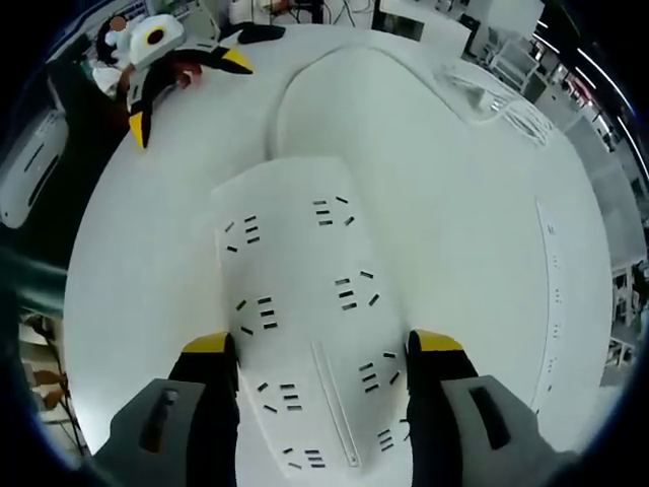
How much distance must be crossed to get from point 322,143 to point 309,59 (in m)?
0.195

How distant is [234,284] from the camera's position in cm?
10.6

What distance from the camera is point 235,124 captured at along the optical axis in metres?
0.176

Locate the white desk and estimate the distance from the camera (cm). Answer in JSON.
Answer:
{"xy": [456, 254], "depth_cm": 14.0}

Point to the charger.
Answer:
(487, 96)

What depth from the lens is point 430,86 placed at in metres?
0.218

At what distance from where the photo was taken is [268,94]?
193mm

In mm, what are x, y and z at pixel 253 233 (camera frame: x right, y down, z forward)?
(-40, -5, 113)

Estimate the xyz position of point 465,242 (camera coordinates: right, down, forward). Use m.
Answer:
(0.112, 0.001, 0.143)

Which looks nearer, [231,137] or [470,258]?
[470,258]

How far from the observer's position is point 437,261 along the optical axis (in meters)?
0.137

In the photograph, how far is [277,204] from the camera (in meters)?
0.120

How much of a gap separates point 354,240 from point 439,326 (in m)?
0.086

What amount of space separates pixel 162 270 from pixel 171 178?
8.7 cm

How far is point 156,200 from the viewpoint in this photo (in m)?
0.147

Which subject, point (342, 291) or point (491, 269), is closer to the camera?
point (342, 291)

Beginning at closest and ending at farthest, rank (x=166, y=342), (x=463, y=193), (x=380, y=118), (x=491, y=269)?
1. (x=166, y=342)
2. (x=491, y=269)
3. (x=463, y=193)
4. (x=380, y=118)

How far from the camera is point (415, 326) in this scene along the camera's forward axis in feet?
0.403

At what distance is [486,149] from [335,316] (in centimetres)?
25.2

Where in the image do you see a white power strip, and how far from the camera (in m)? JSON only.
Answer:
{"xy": [314, 325], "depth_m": 0.095}
